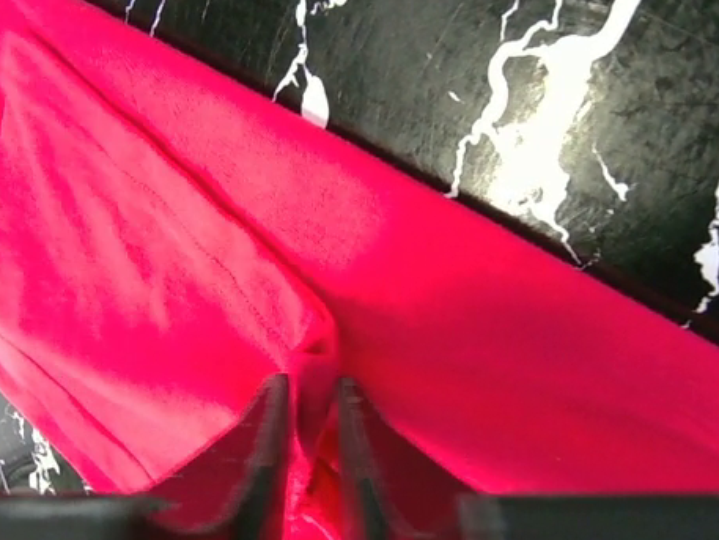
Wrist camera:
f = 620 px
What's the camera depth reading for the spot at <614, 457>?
128 mm
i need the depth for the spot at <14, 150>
213 mm
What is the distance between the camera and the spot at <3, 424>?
342 mm
